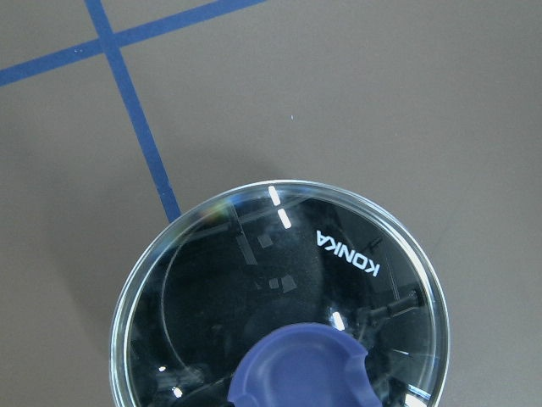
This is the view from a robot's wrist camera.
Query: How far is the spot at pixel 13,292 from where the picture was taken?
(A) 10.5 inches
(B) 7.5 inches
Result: A
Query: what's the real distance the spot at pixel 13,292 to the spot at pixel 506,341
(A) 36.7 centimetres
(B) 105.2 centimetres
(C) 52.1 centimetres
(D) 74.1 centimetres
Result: A
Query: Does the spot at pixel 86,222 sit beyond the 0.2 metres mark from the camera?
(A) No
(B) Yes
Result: B
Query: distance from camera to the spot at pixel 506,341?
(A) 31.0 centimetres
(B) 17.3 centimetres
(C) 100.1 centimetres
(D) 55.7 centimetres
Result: A
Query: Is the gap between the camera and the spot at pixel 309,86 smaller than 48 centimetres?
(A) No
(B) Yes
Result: B
